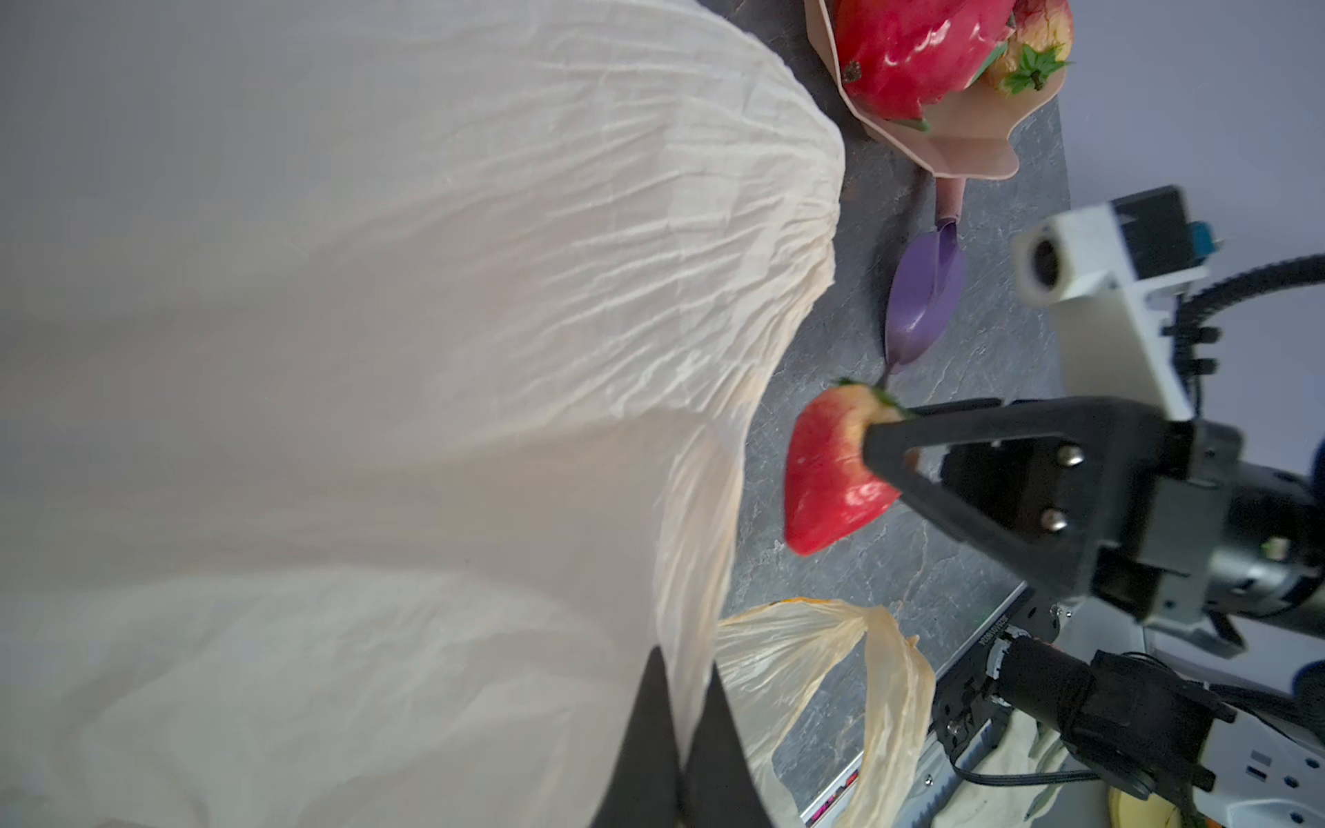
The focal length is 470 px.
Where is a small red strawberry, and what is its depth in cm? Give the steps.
Location: (835, 493)
Endpoints: (837, 540), (851, 381)
Span in pixels = sqrt((851 - 837)^2 + (540 - 381)^2) = 160 px
Real span: about 5.7 cm
Depth = focal length * real span / span in pixels = 470 * 5.7 / 160 = 16.7 cm
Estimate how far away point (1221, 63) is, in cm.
38.0
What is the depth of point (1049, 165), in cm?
45.9
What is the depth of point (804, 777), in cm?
35.6
